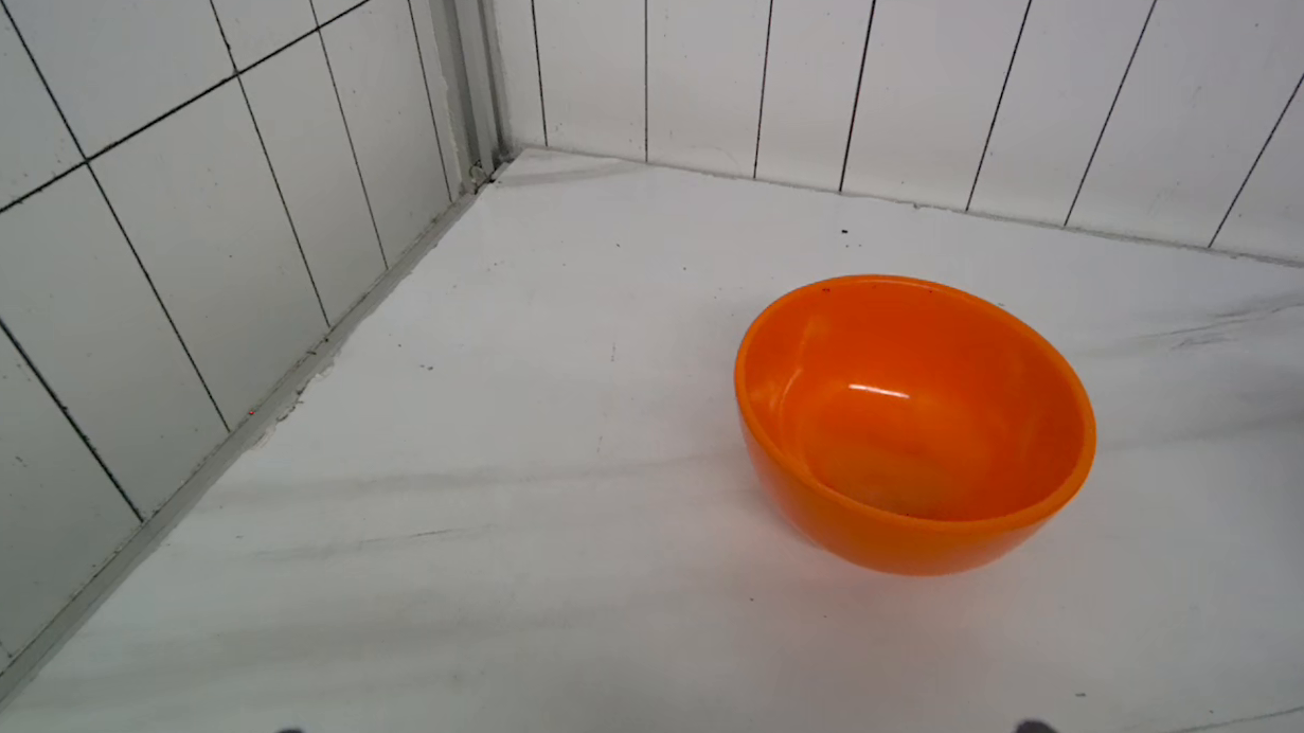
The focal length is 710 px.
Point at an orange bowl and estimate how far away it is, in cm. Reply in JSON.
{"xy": [917, 428], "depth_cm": 27.7}
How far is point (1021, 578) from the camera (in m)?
0.245
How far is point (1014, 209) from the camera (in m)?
0.442
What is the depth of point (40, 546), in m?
0.274
